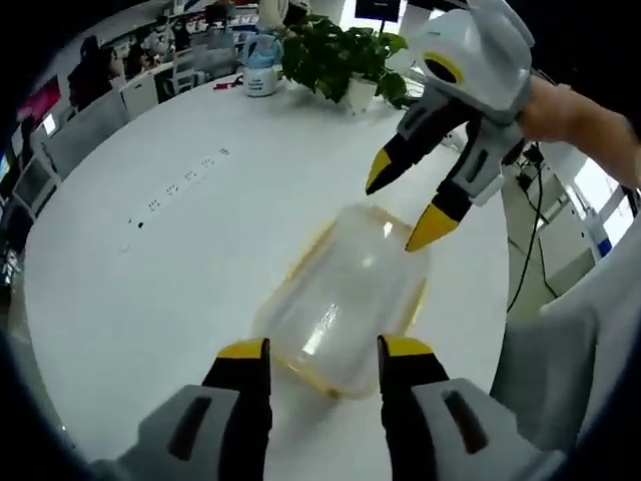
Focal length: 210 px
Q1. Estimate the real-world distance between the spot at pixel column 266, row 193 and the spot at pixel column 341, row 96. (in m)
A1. 0.372 m

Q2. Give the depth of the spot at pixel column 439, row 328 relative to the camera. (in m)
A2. 0.231 m

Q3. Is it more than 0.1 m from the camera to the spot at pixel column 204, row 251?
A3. Yep

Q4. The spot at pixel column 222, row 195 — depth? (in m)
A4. 0.295 m

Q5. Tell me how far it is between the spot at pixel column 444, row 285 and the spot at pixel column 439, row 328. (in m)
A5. 0.066 m

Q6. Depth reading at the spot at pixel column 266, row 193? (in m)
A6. 0.308 m

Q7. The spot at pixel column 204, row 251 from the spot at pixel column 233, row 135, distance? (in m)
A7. 0.285 m

